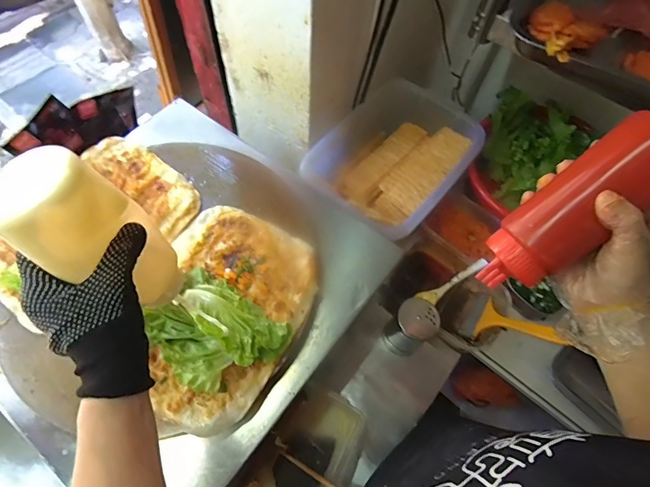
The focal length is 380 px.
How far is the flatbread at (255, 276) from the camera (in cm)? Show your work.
Edges: (267, 221), (188, 430)
Real size ~ 26.1 cm
Size in the image = sqrt((267 - 188)**2 + (430 - 221)**2) = 223 px
Depth = focal length * real size / size in the image = 380 * 26.1 / 223 = 44.5 cm
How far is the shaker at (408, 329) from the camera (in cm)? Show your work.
Edges: (428, 301), (394, 353)
Real size ~ 10.1 cm
Size in the image = sqrt((428 - 394)**2 + (353 - 301)**2) = 62 px
Depth = focal length * real size / size in the image = 380 * 10.1 / 62 = 61.9 cm
